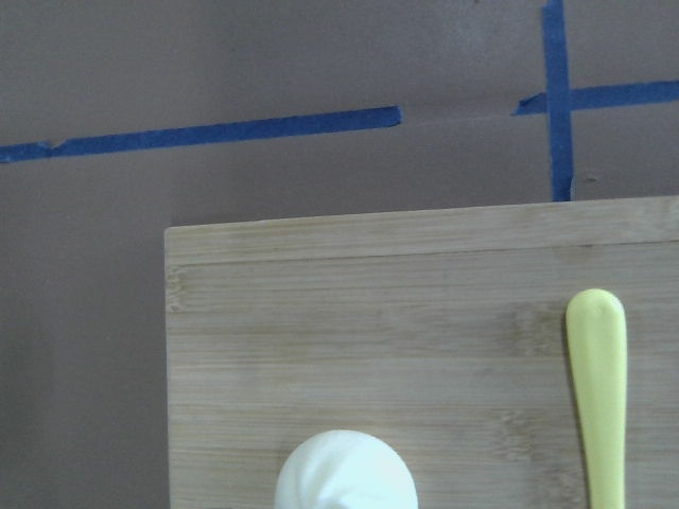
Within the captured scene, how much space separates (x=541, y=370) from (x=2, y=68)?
1.078 ft

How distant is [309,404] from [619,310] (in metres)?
0.137

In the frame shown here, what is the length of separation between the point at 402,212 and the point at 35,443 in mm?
235

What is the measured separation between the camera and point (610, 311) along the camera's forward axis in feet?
0.640

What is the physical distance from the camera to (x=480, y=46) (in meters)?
0.232

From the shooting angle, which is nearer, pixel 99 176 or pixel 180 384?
pixel 180 384

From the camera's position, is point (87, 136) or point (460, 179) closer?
point (460, 179)

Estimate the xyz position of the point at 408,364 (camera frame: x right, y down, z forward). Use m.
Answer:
(0.030, 0.049, 0.218)

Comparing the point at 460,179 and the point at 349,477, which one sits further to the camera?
the point at 460,179

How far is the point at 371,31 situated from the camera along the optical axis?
9.53 inches

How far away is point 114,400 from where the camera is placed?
26.0 centimetres

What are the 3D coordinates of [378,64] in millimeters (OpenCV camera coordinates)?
(18, -93, 241)

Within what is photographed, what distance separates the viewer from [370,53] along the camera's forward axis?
242 millimetres

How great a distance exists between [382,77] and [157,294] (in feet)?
0.523

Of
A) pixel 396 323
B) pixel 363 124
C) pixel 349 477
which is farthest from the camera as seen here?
pixel 363 124

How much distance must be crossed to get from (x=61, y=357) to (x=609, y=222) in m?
0.281

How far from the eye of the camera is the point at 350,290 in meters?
0.224

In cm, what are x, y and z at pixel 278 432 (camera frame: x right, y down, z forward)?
(-2.9, 8.3, 22.7)

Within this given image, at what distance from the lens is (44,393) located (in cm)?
26.8

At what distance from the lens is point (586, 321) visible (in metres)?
0.196

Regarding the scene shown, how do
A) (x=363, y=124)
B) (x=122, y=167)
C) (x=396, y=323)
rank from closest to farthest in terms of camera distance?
(x=396, y=323), (x=363, y=124), (x=122, y=167)

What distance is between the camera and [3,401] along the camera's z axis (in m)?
0.272

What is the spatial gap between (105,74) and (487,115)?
0.204 m
